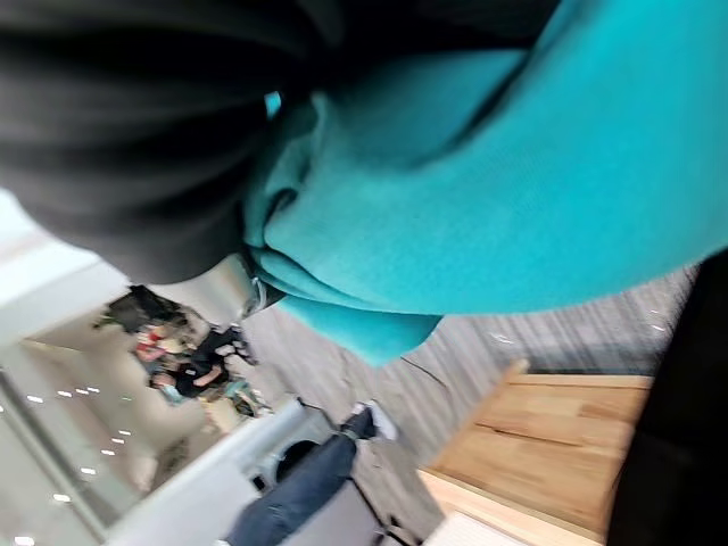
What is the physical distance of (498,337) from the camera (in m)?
1.15

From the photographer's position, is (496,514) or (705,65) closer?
(705,65)

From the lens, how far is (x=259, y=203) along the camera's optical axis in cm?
7.4

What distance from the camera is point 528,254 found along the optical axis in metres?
0.07

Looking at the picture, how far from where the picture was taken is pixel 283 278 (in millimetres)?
86

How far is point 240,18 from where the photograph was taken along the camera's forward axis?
4.7 centimetres

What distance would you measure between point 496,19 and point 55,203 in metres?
0.08

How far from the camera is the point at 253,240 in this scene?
8.0cm

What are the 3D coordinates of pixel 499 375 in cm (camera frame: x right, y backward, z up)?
(50.6, -119.8, -31.2)

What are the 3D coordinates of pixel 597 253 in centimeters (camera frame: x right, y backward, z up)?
(5.0, -7.0, 0.7)

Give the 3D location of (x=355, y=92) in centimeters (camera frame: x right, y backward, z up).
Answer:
(0.0, -6.1, 3.4)

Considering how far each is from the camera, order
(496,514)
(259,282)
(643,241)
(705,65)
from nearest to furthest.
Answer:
1. (705,65)
2. (643,241)
3. (259,282)
4. (496,514)

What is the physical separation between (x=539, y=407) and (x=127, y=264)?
977 millimetres

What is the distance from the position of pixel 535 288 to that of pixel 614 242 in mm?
21

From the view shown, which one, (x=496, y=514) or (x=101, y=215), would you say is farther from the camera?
(x=496, y=514)

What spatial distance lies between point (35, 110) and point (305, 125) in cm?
4.0

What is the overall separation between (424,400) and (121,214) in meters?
1.64

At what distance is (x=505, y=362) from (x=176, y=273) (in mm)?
1238

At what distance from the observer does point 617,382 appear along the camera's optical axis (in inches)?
31.66

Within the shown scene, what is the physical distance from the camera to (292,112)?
0.07 m

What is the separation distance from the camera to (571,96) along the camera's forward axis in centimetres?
5.1

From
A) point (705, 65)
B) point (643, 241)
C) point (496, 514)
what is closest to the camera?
point (705, 65)

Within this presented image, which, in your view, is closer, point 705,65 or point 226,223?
point 705,65
